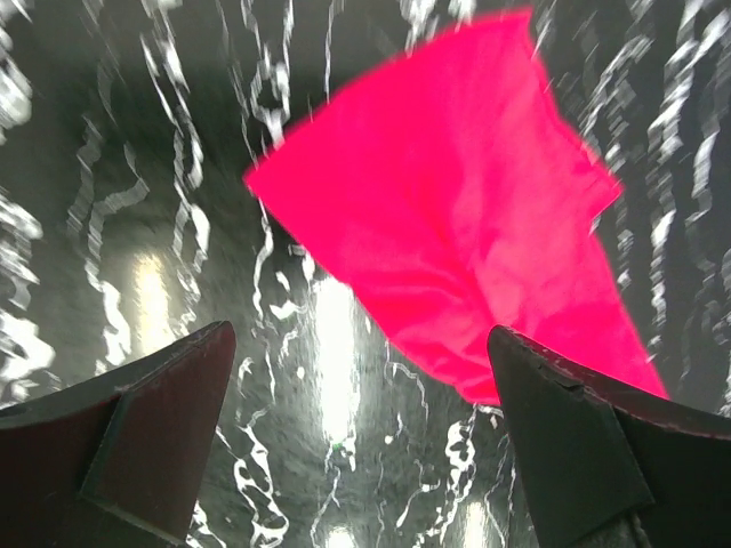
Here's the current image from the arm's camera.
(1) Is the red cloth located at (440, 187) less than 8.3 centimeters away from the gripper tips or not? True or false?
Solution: false
